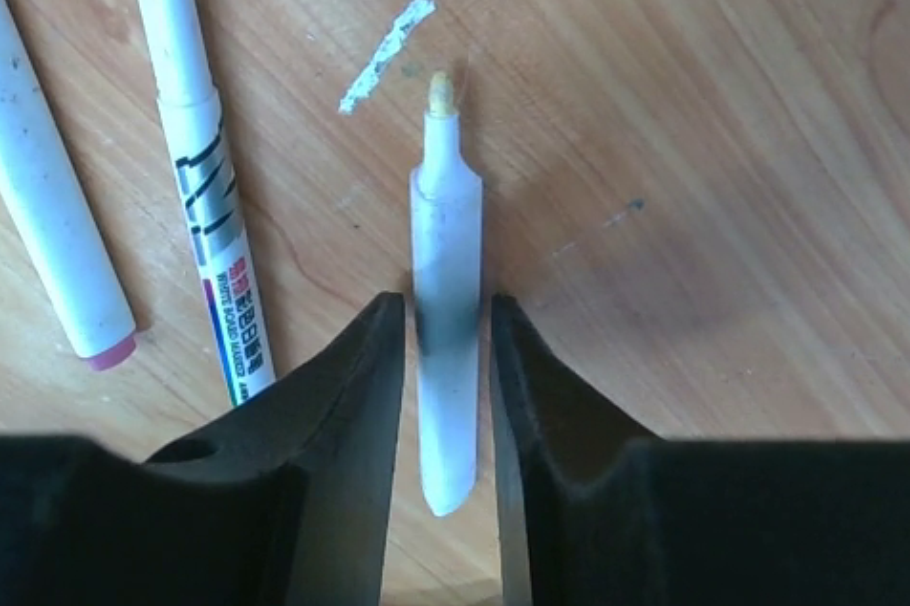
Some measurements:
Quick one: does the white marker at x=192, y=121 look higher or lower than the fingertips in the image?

higher

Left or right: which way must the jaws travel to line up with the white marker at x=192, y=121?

left

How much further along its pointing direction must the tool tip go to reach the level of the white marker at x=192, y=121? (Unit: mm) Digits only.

11

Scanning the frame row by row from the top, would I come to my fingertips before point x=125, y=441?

yes

